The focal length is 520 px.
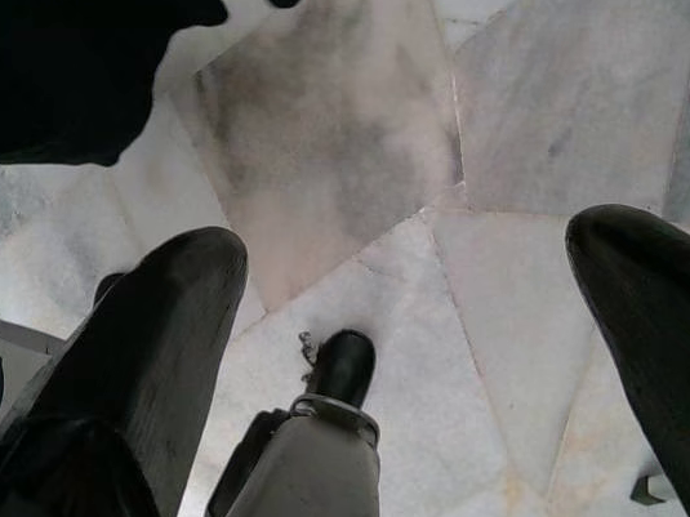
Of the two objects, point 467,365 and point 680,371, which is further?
point 467,365

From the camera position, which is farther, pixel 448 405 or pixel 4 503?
pixel 448 405

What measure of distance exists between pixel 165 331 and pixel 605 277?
7.1 cm

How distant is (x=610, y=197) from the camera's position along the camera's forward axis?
1.990 feet

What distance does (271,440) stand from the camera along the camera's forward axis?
0.331 m

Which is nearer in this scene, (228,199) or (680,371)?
(680,371)

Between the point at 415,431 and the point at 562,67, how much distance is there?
46.7 centimetres

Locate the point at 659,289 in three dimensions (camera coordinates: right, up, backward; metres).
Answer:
(0.046, -0.004, -0.075)

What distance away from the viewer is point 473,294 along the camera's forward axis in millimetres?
618

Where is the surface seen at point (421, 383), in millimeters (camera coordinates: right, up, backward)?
(91, -149, -626)

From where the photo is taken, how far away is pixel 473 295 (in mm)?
618

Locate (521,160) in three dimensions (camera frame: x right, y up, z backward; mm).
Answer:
(209, 116, -611)

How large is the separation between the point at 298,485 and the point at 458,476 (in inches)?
17.68

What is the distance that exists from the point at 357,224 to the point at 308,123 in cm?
13.7

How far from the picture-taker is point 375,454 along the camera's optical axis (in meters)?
0.342

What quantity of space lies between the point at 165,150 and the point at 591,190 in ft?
1.688

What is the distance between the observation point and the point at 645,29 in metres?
0.604

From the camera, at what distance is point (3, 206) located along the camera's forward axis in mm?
655

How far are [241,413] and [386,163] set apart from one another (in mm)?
351

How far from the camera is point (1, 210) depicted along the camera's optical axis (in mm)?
656

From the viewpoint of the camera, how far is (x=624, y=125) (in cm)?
60.5
